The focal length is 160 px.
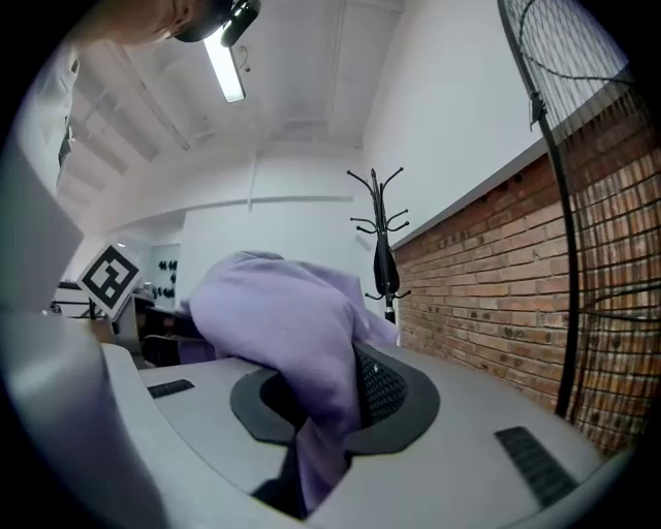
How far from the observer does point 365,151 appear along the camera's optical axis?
5.807 ft

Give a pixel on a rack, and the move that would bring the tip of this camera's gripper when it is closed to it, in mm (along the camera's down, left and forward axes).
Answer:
(383,249), offset (-115, -245, 617)

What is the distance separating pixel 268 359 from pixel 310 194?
1.83m

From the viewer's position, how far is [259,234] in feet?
5.24

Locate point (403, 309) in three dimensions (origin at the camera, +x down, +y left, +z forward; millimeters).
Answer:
(421, -624, 1304)

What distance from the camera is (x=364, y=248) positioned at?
5.483ft

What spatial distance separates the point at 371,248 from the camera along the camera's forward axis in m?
1.58

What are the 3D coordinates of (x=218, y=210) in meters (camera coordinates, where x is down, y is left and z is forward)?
(-0.632, 1.391, 1.585)

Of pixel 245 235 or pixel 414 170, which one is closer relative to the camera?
pixel 414 170

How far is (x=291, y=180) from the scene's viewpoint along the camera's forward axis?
66.81 inches

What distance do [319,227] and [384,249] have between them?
1.08 m

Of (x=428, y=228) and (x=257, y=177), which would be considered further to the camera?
(x=257, y=177)

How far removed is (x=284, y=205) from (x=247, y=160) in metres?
0.89

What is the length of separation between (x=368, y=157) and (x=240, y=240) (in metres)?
1.79

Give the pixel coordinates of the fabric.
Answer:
[289,332]

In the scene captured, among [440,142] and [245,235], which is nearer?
[440,142]

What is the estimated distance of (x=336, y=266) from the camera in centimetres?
160.7

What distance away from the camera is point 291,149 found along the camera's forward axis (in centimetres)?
176.2

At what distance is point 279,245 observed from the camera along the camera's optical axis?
1.60m
